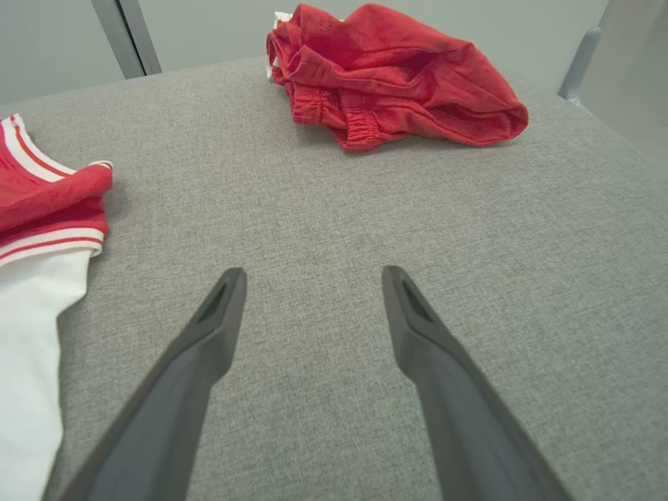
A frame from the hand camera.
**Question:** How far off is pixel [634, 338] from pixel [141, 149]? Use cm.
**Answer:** Roughly 30.8 centimeters

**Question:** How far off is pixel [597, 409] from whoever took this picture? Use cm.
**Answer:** Roughly 14.8 centimeters

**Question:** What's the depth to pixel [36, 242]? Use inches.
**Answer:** Roughly 6.1 inches

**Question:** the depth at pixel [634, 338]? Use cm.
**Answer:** Roughly 16.7 centimeters

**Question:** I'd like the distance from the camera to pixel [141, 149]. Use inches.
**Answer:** Roughly 9.2 inches

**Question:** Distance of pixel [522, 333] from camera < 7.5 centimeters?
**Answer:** Nope

